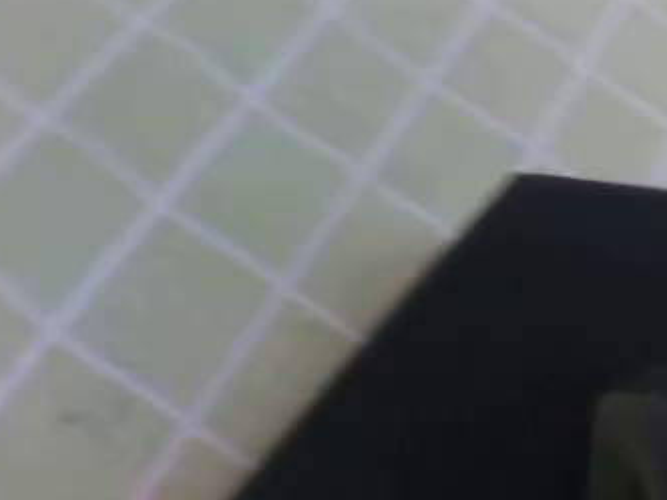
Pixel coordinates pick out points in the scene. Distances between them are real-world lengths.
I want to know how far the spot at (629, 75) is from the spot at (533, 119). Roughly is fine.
Approximately 49 millimetres.

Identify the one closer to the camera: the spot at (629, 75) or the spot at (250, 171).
Looks like the spot at (250, 171).

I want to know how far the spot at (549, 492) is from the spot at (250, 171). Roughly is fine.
About 118 millimetres.

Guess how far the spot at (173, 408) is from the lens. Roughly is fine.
Close to 279 millimetres.

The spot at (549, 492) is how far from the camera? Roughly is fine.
Estimated at 258 millimetres.

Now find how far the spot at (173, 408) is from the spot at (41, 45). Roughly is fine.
Looks like 107 millimetres.

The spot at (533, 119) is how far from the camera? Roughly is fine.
Approximately 380 millimetres.

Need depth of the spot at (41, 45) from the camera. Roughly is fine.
The depth is 318 millimetres.

